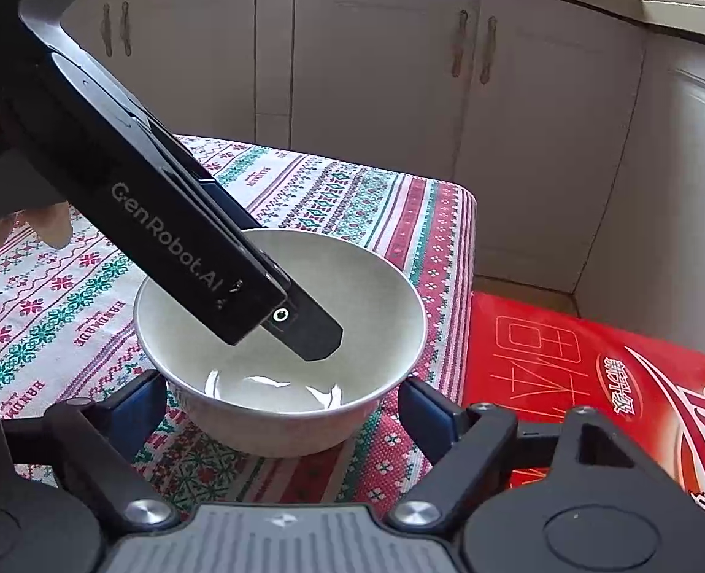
What depth does the camera see the bowl located at (259,366) at? Reply in plain English.
=> Along the camera's viewing axis, the bowl located at (259,366) is 19.2 centimetres out.
At what distance from the camera does the spot at pixel (562,338) appear? Reply in plain English.
=> From the viewpoint of this photo, the spot at pixel (562,338) is 26.9 centimetres away.
camera to the spot at pixel (376,257) longer than camera to the spot at pixel (308,336)? Yes or no?
=> yes
How far away from the viewer does the spot at pixel (460,249) sit? Reply in plain English.
=> The spot at pixel (460,249) sits 32.3 centimetres from the camera.
How far is it from the spot at pixel (460,249) over to the bowl located at (259,366)? Reply in plain English.
=> The bowl located at (259,366) lies at a distance from the spot at pixel (460,249) of about 18.6 centimetres.
From the camera's point of view, which is nearer: the spot at pixel (162,467) or the spot at pixel (207,45)? Reply in plain English.
=> In the depth comparison of the spot at pixel (162,467) and the spot at pixel (207,45), the closer one is the spot at pixel (162,467).
